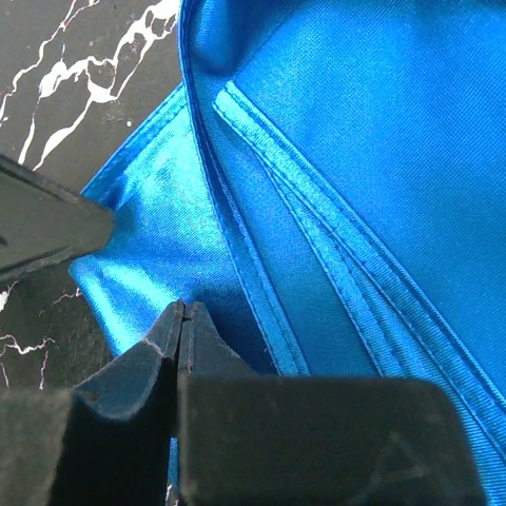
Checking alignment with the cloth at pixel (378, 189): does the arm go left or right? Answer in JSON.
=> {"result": "right"}
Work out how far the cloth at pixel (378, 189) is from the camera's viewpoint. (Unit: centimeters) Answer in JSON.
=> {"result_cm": 11.9}
